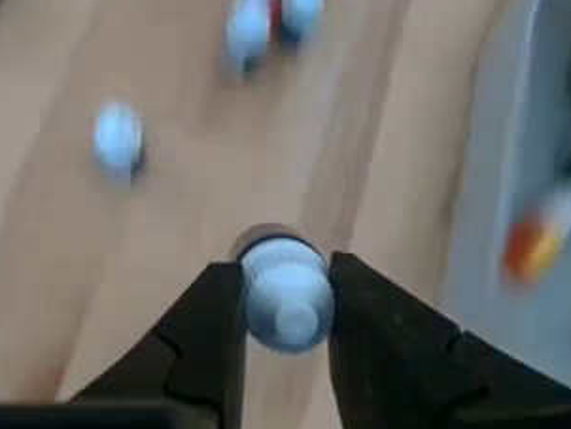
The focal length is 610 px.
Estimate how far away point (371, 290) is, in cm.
8.8
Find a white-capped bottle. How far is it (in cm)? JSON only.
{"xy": [290, 295], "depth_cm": 9.3}
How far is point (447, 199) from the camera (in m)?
0.265
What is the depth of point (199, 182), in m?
0.260
